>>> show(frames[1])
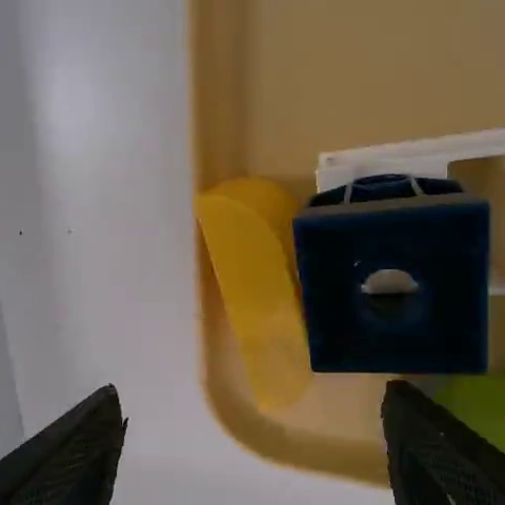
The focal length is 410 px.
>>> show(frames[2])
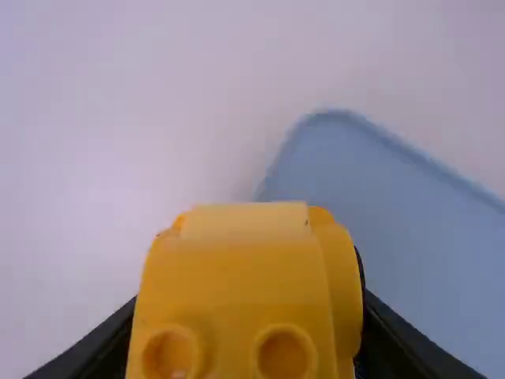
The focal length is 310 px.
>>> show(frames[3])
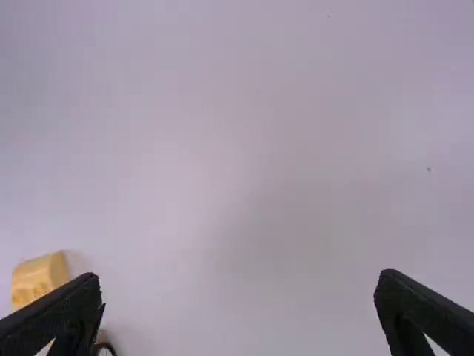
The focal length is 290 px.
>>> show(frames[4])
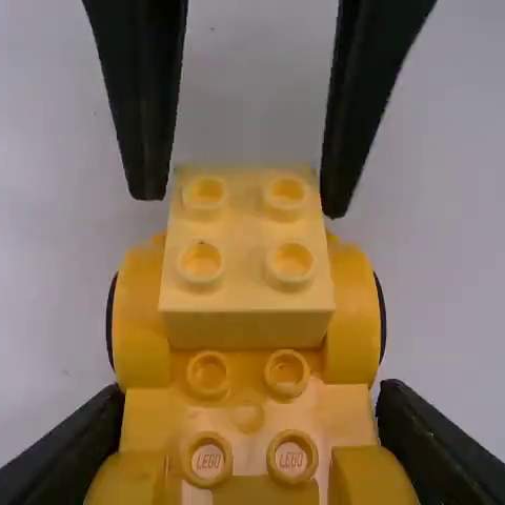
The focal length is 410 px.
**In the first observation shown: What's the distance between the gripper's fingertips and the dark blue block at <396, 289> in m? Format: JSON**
{"estimate_m": 0.04}

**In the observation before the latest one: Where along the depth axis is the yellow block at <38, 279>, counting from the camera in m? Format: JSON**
{"estimate_m": 0.20}

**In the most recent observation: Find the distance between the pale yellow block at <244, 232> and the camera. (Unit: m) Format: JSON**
{"estimate_m": 0.08}

